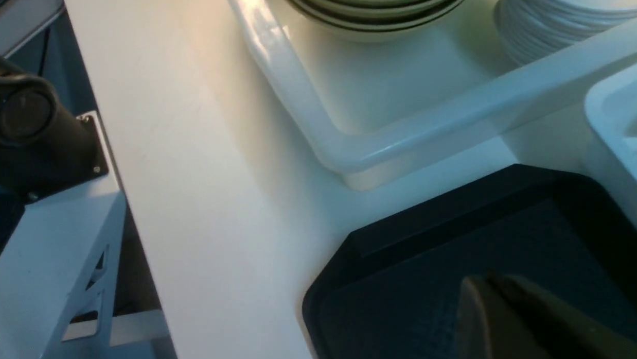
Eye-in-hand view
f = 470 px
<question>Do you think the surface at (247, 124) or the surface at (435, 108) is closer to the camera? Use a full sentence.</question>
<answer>Depth-wise, of the surface at (247, 124) and the surface at (435, 108), the nearer is the surface at (435, 108).</answer>
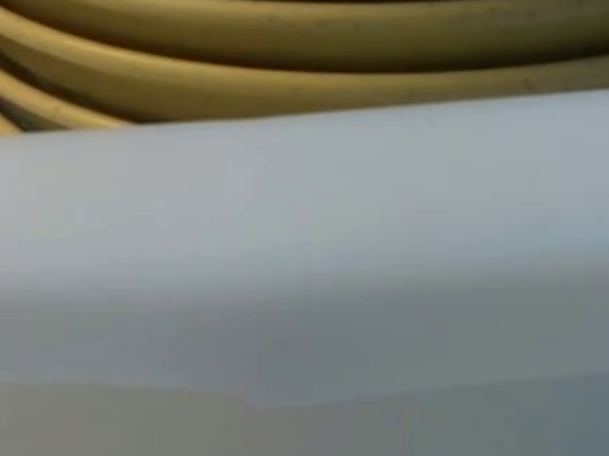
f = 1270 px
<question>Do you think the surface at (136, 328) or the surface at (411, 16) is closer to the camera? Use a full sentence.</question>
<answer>Depth-wise, of the surface at (136, 328) and the surface at (411, 16), the nearer is the surface at (136, 328).</answer>
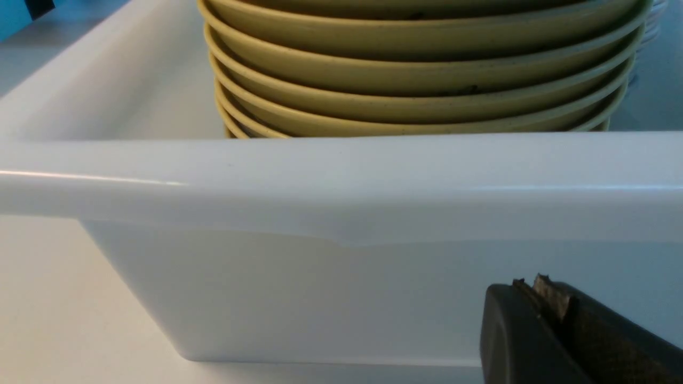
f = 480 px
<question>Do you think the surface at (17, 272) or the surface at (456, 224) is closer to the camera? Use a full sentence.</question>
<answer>Depth-wise, of the surface at (17, 272) and the surface at (456, 224), the nearer is the surface at (456, 224).</answer>
